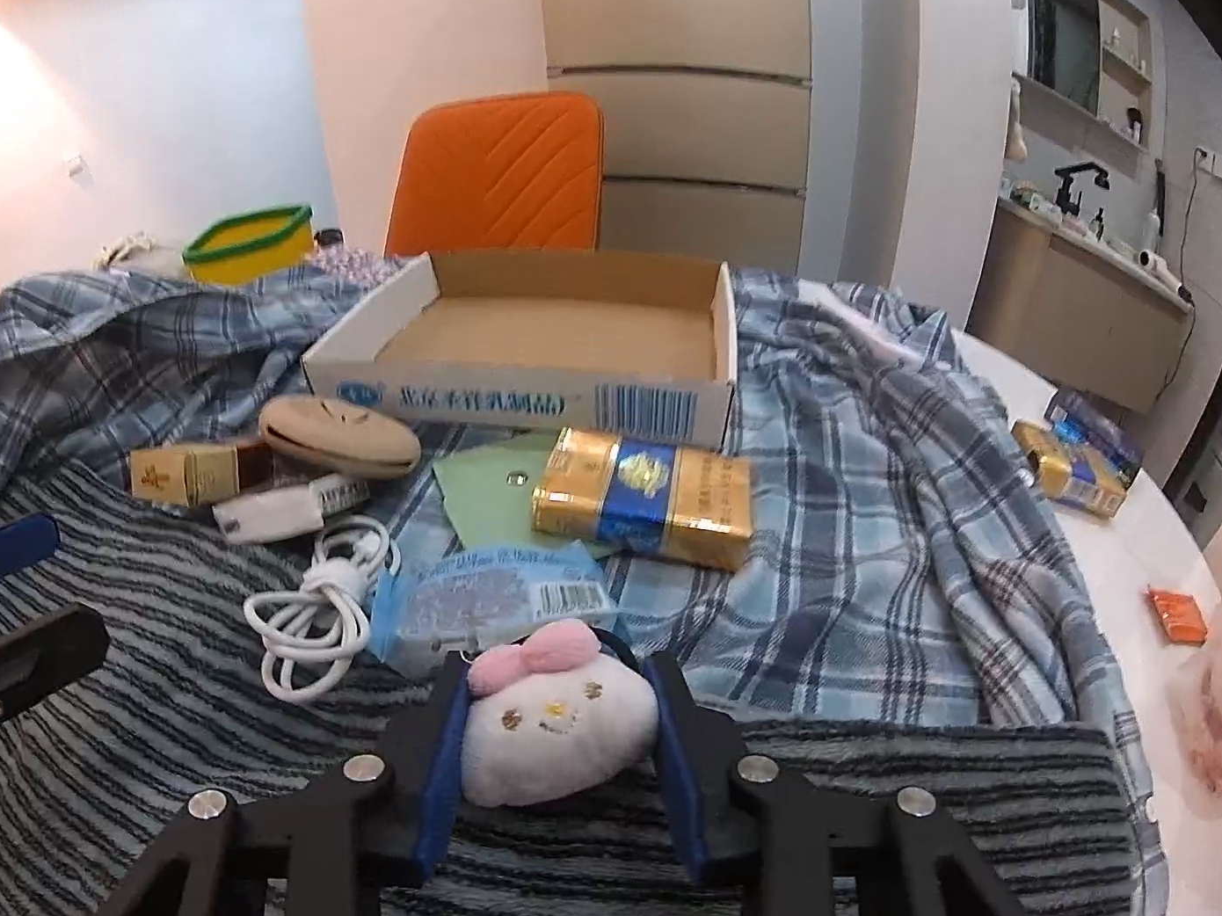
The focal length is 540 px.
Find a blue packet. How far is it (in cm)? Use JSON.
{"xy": [490, 602], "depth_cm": 16.5}
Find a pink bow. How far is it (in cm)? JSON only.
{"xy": [562, 647], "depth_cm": 10.7}
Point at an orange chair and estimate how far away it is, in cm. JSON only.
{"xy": [499, 180], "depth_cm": 62.9}
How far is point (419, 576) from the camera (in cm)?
17.3
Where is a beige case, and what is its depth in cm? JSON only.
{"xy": [341, 439], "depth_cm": 21.9}
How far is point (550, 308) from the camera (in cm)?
39.2
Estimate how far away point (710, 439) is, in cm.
25.8
